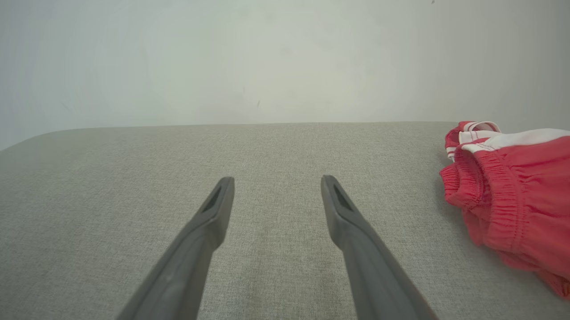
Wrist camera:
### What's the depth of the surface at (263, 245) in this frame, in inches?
7.8 inches.

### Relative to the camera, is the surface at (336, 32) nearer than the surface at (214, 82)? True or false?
True.

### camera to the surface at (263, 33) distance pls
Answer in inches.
19.8 inches.

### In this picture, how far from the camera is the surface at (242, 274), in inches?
7.0 inches.

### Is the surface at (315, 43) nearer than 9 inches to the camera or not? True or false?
False.

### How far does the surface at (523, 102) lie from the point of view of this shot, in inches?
20.6 inches.

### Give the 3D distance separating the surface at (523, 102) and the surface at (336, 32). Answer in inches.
20.0 inches.

